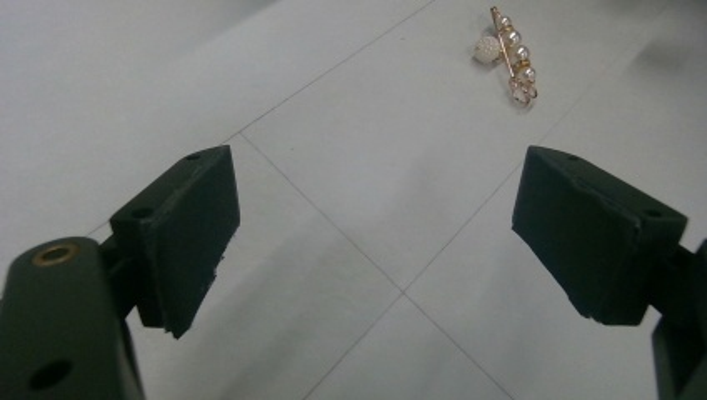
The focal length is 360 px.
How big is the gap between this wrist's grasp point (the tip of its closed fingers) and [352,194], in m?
0.036

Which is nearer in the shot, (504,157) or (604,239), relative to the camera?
(604,239)

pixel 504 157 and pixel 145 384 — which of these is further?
pixel 504 157

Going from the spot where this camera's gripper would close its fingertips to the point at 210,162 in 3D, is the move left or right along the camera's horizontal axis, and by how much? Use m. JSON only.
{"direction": "left", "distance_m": 0.040}

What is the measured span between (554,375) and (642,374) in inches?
1.21

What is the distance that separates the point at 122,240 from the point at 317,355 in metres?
0.072

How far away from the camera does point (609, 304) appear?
69mm

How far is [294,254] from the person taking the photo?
0.131 m

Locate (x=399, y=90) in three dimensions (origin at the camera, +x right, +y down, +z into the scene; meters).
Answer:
(0.021, -0.051, 0.167)

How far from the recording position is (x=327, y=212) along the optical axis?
0.139m

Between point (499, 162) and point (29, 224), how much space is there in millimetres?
181

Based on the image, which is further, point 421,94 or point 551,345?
point 421,94

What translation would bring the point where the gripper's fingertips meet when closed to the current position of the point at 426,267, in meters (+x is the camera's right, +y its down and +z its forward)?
(0.022, 0.029, 0.025)

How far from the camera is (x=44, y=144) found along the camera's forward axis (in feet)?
0.468

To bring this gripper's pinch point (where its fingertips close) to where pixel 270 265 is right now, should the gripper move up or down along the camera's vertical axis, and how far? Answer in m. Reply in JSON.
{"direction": "down", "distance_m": 0.028}

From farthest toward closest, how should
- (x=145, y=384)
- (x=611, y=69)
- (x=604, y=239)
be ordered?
(x=611, y=69), (x=145, y=384), (x=604, y=239)

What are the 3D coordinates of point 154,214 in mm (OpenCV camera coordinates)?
(-38, 3, 69)

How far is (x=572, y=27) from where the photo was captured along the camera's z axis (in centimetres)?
19.3

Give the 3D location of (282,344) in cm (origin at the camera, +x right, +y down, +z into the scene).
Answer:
(-2.3, 4.7, 11.7)

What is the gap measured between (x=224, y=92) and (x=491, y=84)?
124 millimetres

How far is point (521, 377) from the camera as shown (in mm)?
118

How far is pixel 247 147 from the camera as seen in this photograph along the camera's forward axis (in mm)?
149

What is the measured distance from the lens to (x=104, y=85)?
0.517ft

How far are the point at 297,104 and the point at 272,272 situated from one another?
7.6 cm

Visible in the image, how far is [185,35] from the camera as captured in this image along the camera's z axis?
0.174 metres

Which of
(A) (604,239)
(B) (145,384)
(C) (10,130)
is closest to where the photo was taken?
(A) (604,239)

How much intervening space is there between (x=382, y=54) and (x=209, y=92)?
3.28 inches
